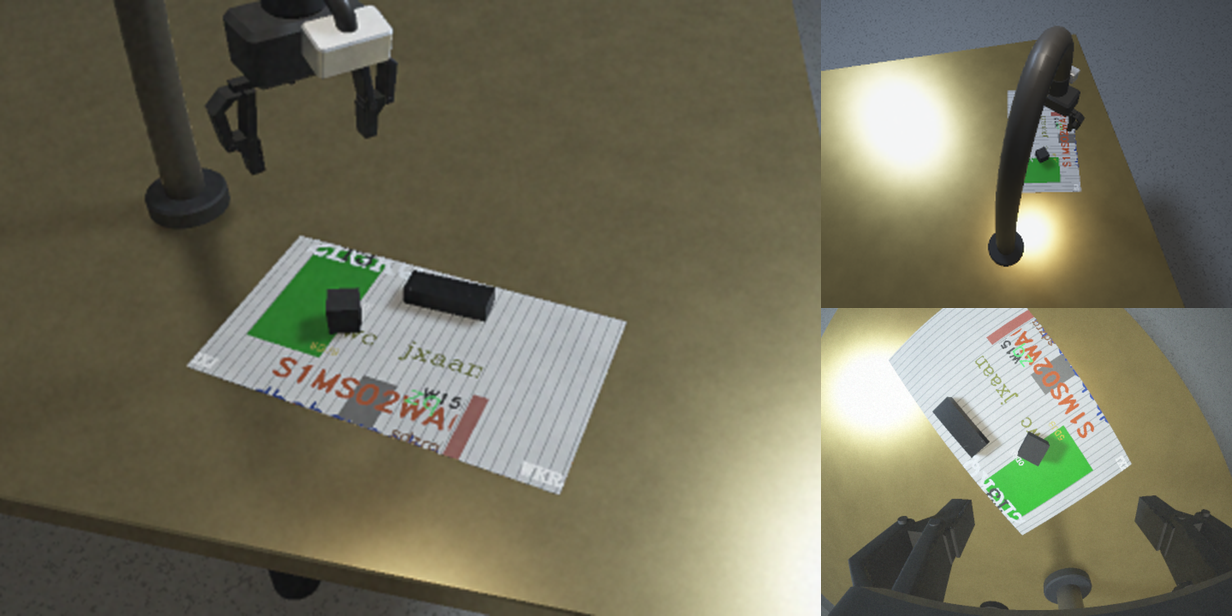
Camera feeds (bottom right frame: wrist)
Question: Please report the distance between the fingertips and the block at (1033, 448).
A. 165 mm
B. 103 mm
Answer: A. 165 mm

